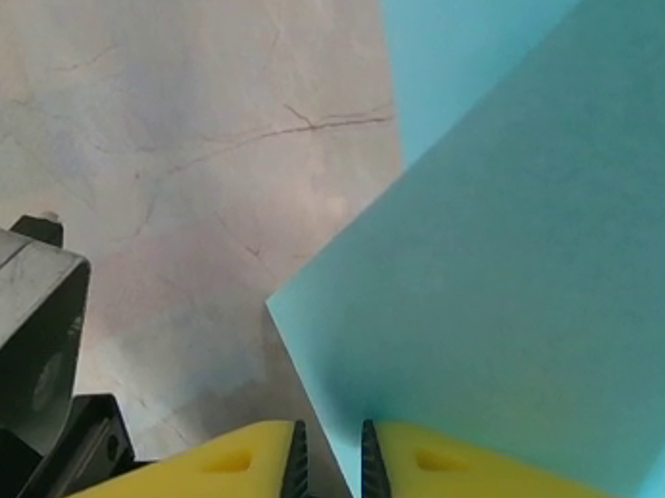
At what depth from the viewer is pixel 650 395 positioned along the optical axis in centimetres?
8.9

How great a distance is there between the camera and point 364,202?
0.130m

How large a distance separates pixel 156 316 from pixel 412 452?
14.7 centimetres

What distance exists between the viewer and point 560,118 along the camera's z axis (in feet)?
0.254

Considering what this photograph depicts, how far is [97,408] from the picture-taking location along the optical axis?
7.47 inches

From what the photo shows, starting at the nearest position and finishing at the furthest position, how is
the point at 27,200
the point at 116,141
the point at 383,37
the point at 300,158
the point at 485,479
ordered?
the point at 485,479, the point at 383,37, the point at 300,158, the point at 116,141, the point at 27,200

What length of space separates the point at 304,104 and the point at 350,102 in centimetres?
1.2

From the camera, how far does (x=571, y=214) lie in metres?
0.081

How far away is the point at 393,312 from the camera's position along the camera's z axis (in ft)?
0.287

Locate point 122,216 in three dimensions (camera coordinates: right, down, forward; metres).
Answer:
(-0.058, -0.009, 0.209)

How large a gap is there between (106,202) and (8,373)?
0.362 feet

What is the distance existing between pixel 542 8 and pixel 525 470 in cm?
5.2

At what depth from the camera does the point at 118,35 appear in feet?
0.571

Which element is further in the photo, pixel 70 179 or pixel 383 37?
pixel 70 179

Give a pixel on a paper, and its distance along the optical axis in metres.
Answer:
[639, 95], 0.074 metres

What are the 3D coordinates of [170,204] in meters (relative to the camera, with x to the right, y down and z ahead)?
(-0.040, -0.011, 0.185)

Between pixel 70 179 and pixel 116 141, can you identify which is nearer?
pixel 116 141

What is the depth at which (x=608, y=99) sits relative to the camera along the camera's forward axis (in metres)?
0.075
